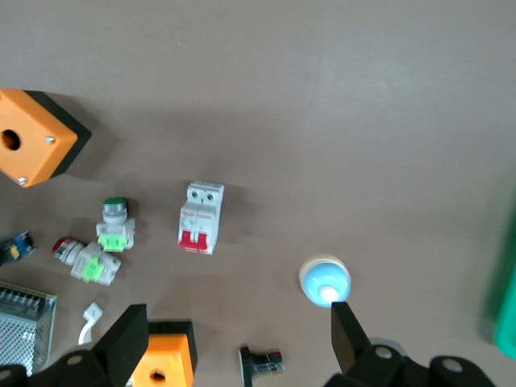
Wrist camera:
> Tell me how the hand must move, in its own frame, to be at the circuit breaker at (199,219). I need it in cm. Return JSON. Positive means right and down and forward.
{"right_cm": -5.3, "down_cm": -1.2, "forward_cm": 17.7}
